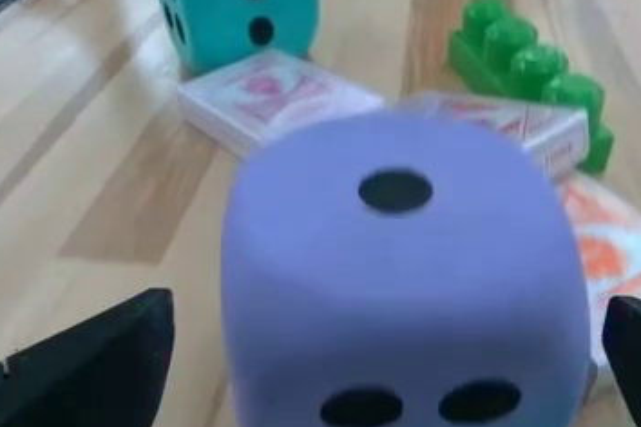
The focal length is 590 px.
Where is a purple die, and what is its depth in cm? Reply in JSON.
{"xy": [406, 319], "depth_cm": 11.2}
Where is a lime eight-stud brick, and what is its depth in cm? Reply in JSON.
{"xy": [511, 67], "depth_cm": 28.7}
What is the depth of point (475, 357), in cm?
11.7
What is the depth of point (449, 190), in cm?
13.5
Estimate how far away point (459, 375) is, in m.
0.119
